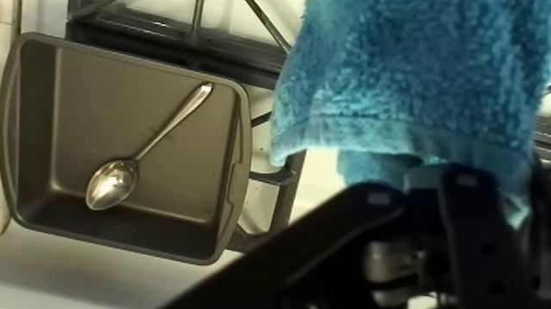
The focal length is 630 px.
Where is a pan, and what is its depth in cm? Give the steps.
Position in the image: (181, 181)
Opposite edges: (100, 244), (140, 59)
Apparent span = sqrt((140 - 100)**2 + (244 - 59)**2) = 189 px
True span ~ 20.0 cm
Depth = focal length * true span / apparent span = 630 * 20.0 / 189 = 66.7 cm
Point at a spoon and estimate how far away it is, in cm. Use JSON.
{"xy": [114, 182], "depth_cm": 65.8}
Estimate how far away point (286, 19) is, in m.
0.631
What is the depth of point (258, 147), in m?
0.695
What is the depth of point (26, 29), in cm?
63.6
